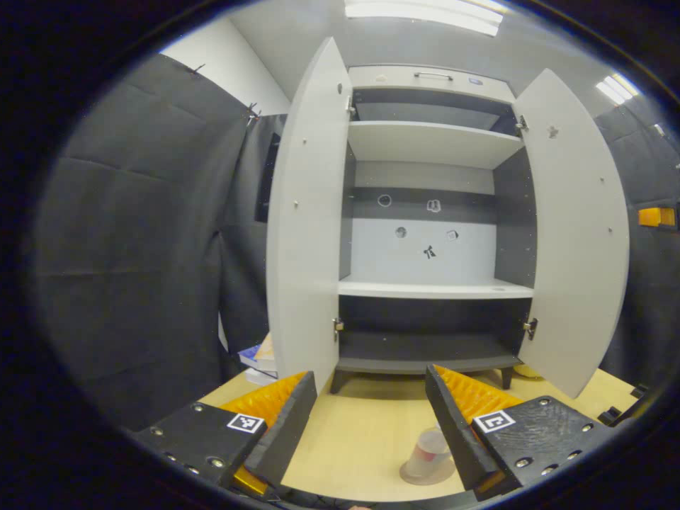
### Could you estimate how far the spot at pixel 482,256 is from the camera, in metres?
0.68 metres.

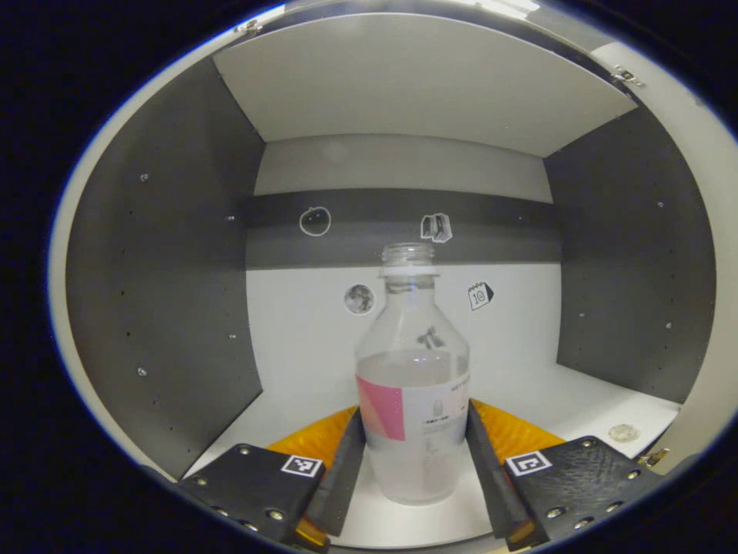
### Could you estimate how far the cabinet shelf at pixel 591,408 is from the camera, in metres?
0.16 metres.

